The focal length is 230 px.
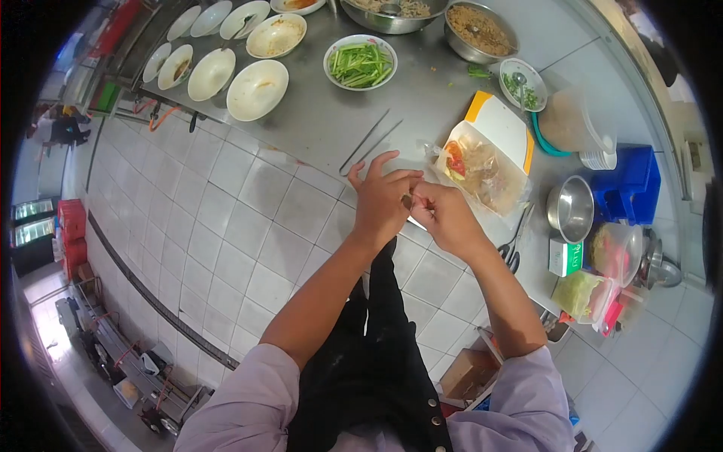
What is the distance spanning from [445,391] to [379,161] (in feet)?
5.888

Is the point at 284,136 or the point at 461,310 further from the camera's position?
the point at 461,310

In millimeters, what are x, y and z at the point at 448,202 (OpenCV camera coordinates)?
(117, -47, 317)

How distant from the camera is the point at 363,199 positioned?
1.284 feet

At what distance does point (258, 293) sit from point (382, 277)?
2.997 ft

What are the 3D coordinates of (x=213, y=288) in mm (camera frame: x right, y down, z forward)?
(-1191, 417, 1482)

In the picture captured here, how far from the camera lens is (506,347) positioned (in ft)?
1.080

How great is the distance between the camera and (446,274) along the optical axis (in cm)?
137.7

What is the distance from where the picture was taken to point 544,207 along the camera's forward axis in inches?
19.30

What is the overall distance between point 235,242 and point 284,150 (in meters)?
1.201

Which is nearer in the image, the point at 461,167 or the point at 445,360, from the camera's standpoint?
the point at 461,167

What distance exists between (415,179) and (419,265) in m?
1.042

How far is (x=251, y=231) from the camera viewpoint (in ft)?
4.524

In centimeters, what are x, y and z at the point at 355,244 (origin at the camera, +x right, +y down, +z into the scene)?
(-1.8, 1.5, 37.6)

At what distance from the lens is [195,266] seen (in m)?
1.456

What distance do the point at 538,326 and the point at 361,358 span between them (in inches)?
17.85

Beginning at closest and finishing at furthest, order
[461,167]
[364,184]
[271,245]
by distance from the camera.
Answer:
[364,184]
[461,167]
[271,245]

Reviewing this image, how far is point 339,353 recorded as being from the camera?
2.081ft

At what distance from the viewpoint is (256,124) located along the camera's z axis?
1.546 ft

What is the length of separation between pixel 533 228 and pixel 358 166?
47.6 cm

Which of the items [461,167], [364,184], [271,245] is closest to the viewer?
[364,184]

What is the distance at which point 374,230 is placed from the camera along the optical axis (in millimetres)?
370
